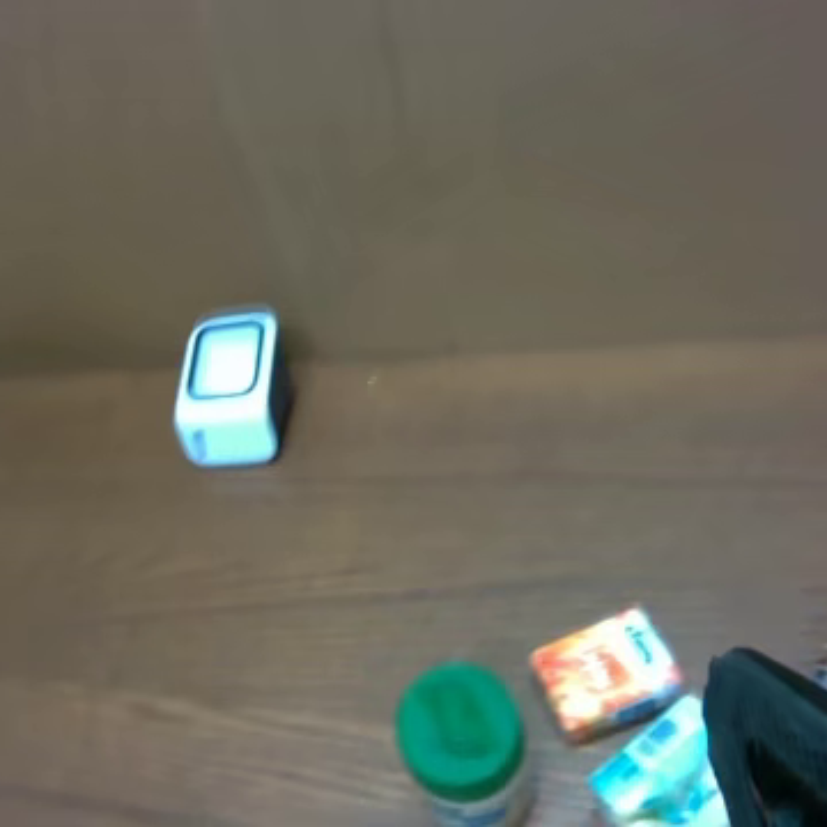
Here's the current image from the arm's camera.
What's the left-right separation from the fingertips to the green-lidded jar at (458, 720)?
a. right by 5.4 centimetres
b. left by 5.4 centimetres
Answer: a
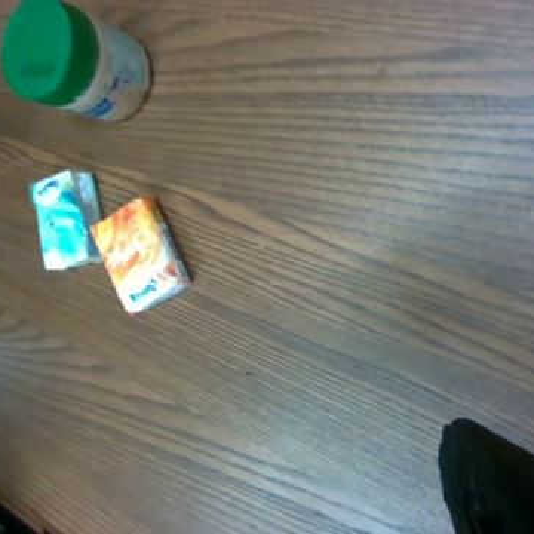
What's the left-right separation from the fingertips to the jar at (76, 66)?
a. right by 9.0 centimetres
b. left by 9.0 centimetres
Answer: b
